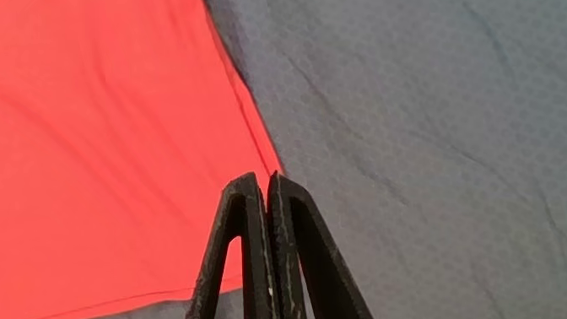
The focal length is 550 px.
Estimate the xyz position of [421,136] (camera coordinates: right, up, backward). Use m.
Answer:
(0.081, 0.013, -0.345)

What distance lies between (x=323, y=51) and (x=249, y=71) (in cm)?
4.9

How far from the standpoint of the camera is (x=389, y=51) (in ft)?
1.17

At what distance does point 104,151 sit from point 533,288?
0.932ft

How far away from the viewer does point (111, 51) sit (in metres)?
0.38

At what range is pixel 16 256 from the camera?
1.195ft

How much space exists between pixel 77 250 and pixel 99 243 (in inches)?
0.70

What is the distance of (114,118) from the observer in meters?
0.36

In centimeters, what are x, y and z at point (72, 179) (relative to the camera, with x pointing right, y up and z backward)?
(-14.5, -1.3, -36.0)

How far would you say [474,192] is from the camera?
0.34 meters

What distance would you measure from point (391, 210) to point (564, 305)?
11.7 centimetres

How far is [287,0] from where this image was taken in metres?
0.38

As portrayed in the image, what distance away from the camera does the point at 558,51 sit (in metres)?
0.34

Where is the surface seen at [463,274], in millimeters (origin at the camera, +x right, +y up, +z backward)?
(107, -70, -340)

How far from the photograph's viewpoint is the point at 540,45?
342 millimetres

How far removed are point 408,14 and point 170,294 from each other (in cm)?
23.4

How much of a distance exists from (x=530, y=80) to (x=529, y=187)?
6.2 centimetres

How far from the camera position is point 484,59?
0.35 metres
